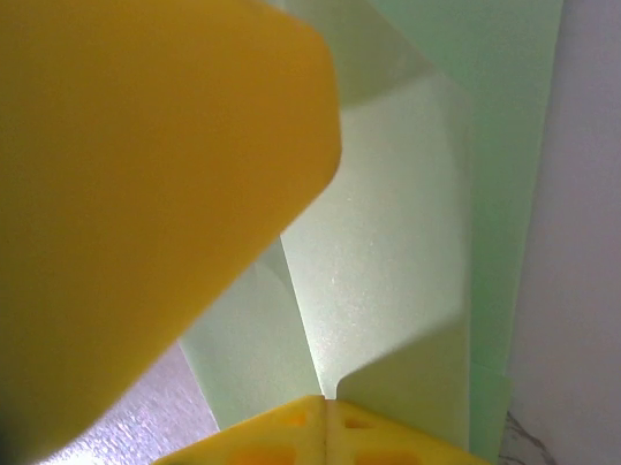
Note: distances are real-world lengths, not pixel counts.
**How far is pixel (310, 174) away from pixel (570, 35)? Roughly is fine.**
Estimated: 5 centimeters.

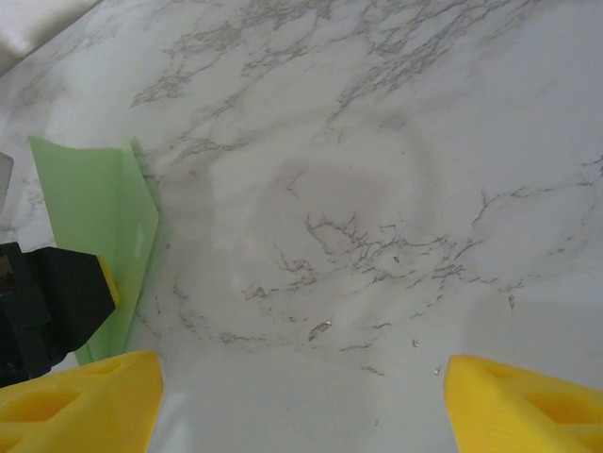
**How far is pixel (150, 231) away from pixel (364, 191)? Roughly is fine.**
Estimated: 16 centimeters.

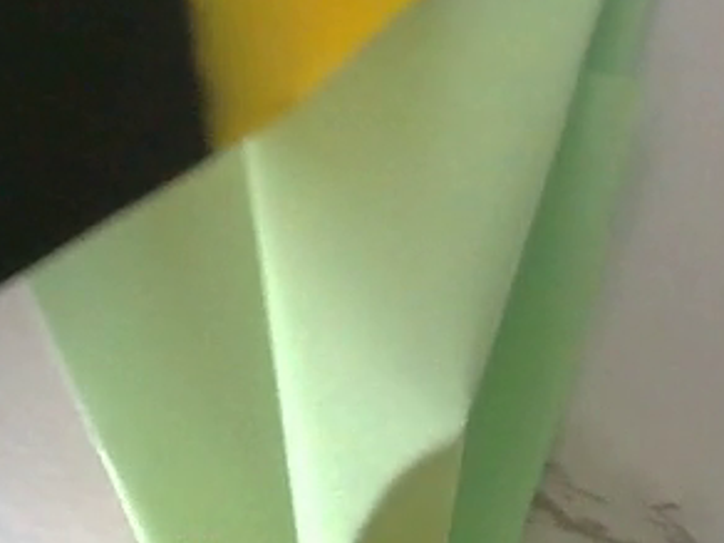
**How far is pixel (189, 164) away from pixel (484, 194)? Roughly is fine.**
Estimated: 4 centimeters.

